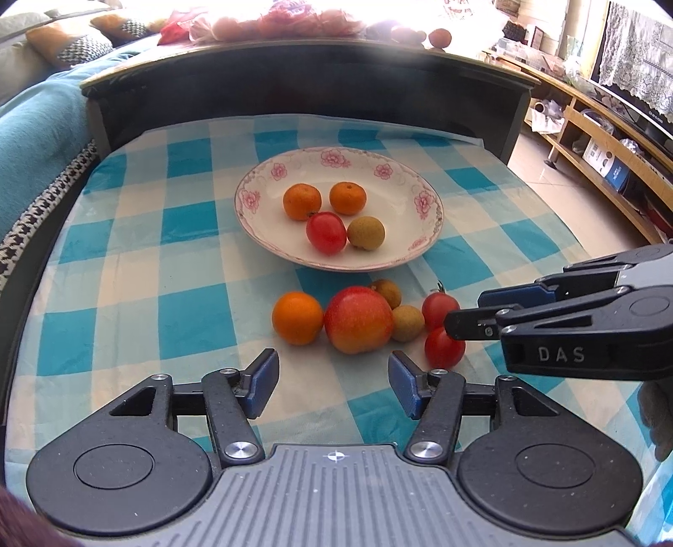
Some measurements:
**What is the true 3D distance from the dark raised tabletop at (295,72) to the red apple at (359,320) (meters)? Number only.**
0.307

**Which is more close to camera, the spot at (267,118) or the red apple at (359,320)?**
red apple at (359,320)

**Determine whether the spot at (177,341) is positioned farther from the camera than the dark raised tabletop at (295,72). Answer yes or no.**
No.

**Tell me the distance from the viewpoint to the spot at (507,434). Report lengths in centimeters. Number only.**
6.0

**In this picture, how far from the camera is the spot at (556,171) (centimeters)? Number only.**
110.8

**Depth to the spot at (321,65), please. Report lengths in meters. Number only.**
0.311

